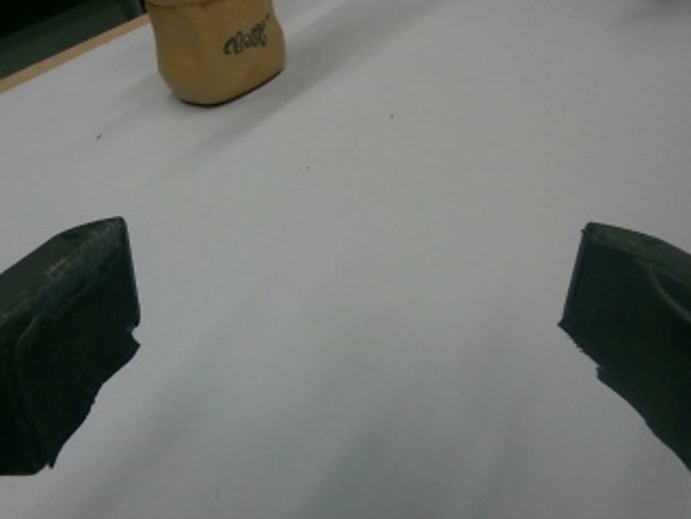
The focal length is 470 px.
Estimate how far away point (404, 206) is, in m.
0.21
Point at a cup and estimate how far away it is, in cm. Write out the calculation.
Location: (217, 48)
Edge pixels: (158, 52), (283, 52)
Span in the image = 283 − 158 = 125 px
Physical span ≈ 7.8 cm
Distance = focal length × physical span ÷ span in the image = 470 × 7.8 ÷ 125 = 29.3 cm
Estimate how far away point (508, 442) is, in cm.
13.1
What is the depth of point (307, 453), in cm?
13.7
